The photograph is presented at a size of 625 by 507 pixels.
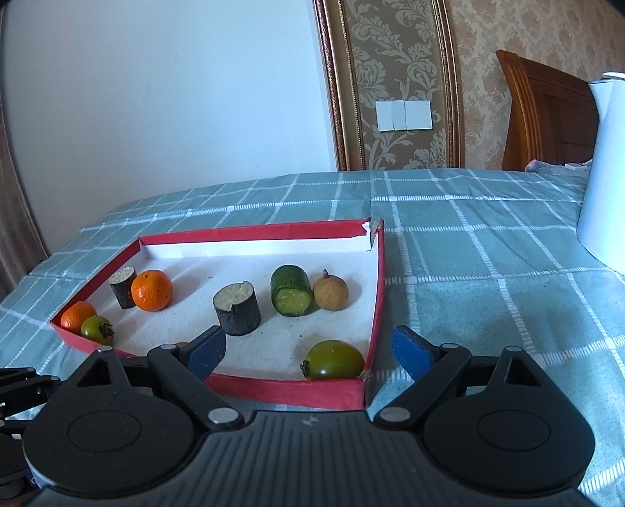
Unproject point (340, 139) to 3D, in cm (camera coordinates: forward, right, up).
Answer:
(74.4, 8.3, 32.7)

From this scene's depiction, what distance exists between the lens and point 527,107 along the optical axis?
0.660 meters

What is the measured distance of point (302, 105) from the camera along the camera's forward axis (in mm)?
773

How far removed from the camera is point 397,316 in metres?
0.219

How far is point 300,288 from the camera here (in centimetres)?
22.4

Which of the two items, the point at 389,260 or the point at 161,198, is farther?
the point at 161,198

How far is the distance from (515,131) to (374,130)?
1.696 ft

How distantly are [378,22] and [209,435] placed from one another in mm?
900

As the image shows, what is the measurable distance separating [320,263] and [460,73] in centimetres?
86.8

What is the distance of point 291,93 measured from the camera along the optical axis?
2.468 feet

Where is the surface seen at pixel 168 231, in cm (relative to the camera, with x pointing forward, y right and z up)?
(44.8, -23.7, 4.9)

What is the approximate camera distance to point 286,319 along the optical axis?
23.3 centimetres

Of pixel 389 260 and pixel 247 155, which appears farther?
pixel 247 155

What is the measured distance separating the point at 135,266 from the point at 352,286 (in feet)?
0.948

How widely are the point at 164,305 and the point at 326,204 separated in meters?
0.279

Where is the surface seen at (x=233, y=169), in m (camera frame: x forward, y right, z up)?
(0.849, -0.237, 0.280)

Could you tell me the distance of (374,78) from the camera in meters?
0.674

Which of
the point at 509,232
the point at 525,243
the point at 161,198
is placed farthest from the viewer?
the point at 161,198

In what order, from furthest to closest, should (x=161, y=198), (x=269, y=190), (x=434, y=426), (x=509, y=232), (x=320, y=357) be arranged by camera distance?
(x=161, y=198) → (x=269, y=190) → (x=509, y=232) → (x=320, y=357) → (x=434, y=426)

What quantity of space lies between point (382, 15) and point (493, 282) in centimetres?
78.1

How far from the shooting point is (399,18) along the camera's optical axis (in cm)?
58.3

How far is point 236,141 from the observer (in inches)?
31.82
